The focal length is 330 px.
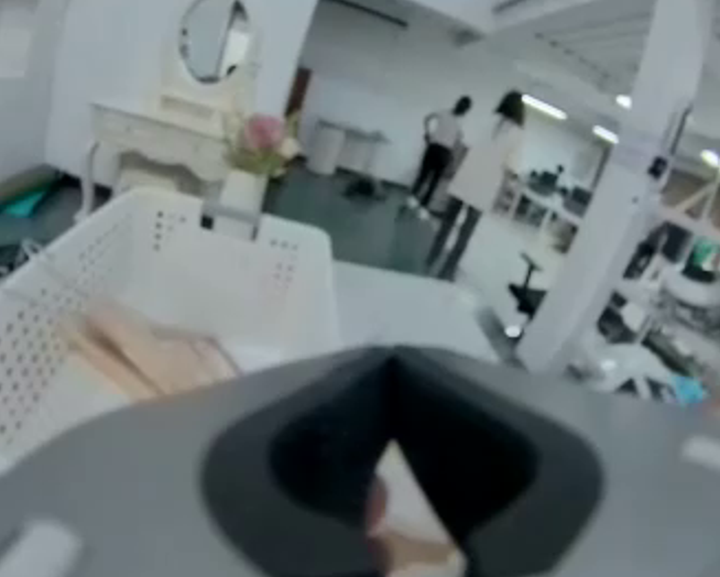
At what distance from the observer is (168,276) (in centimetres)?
44.2

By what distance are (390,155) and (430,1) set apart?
210.2cm

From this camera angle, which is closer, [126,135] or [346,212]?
[126,135]

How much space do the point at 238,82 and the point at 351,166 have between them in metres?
2.728

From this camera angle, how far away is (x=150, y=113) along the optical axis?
1.470 metres

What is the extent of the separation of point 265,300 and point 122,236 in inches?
8.06

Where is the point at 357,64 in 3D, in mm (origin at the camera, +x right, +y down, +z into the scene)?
(-70, -2739, 3478)

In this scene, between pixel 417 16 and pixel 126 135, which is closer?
pixel 126 135

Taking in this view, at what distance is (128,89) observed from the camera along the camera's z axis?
1612 millimetres

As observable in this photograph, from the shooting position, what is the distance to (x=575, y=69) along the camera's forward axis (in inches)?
120.45

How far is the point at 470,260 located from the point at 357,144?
220.1cm

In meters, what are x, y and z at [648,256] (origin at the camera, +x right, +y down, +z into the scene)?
(4.237, -0.189, 3.970)

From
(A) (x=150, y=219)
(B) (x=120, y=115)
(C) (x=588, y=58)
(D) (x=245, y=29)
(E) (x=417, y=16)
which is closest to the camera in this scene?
(A) (x=150, y=219)

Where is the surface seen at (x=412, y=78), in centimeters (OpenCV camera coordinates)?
(67.2, -269.4, 366.0)

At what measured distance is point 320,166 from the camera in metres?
4.071

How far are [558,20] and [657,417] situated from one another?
3.292 metres

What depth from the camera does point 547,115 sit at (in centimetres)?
430.3

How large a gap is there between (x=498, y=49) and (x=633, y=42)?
1.894m

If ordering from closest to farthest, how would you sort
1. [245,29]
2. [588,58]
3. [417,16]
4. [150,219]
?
[150,219]
[245,29]
[588,58]
[417,16]

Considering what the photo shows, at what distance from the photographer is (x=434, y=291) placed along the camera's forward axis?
836 millimetres

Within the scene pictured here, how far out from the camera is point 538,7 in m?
1.872

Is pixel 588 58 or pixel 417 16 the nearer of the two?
pixel 588 58

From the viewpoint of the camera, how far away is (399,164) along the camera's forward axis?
432.2 centimetres
